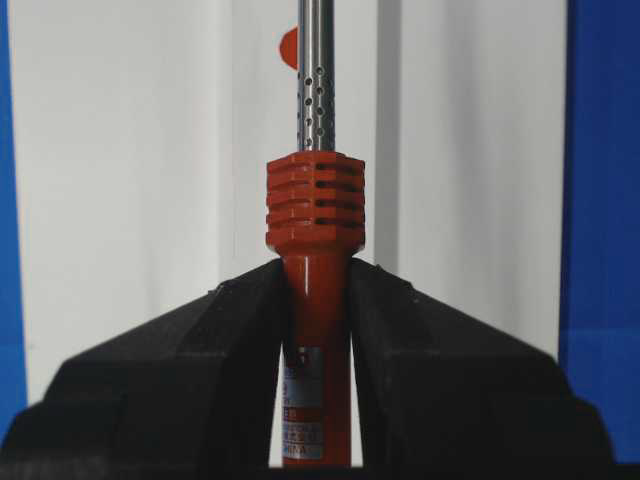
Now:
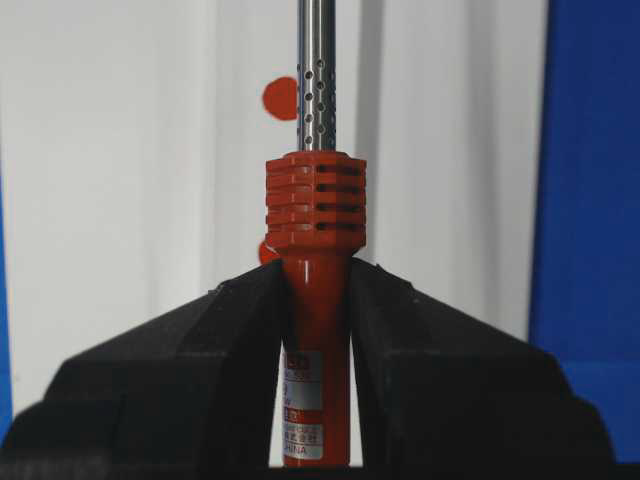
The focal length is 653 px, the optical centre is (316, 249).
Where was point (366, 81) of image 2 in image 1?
[386, 31]
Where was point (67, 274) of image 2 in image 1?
[79, 238]
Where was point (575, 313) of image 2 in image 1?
[608, 275]
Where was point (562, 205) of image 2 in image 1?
[593, 161]
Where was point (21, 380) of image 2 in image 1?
[34, 349]
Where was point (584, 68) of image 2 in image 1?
[615, 15]
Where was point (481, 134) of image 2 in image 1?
[507, 86]
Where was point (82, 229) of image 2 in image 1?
[93, 191]
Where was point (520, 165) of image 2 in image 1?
[549, 118]
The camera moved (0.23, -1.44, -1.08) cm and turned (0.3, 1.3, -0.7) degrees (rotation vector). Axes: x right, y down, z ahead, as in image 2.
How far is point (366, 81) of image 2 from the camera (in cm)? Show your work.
Match in image 1: (386, 31)
Lens distortion: small
Without the rotation = (386, 31) rotated by (-0.3, -1.3, 0.7) degrees = (374, 36)
Shift in y = 36 − 81 = -45 px
Pixels from centre = 36 − 249 = -213 px
Depth = (focal length × move down − pixels from centre × move ahead) ÷ shift = (653 × (-1.44) − (-213) × (-1.08)) ÷ (-45) = (-940.32 − 230.04) ÷ (-45) = -1170.36 ÷ (-45) = 26.0 cm
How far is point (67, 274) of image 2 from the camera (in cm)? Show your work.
Match in image 1: (79, 238)
Lens distortion: small
Without the rotation = (79, 238) rotated by (-0.3, -1.3, 0.7) degrees = (62, 238)
Shift in y = 238 − 274 = -36 px
Pixels from centre = 238 − 249 = -11 px
Depth = (focal length × move down − pixels from centre × move ahead) ÷ shift = (653 × (-1.44) − (-11) × (-1.08)) ÷ (-36) = (-940.32 − 11.88) ÷ (-36) = -952.2 ÷ (-36) = 26.5 cm
